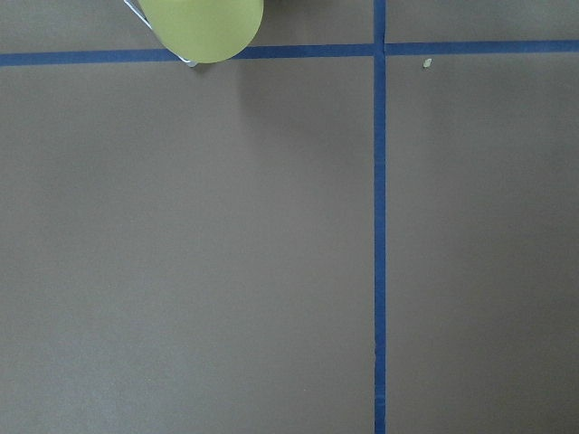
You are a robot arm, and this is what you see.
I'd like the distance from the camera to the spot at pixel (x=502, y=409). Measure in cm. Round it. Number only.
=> 38
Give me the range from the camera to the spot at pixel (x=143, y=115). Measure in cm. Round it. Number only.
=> 36
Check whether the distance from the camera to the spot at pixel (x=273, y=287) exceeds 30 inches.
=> Nope
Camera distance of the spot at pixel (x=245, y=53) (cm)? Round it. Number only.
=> 35
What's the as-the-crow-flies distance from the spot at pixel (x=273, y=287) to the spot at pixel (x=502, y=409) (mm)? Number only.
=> 235
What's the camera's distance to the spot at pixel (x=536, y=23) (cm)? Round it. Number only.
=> 35
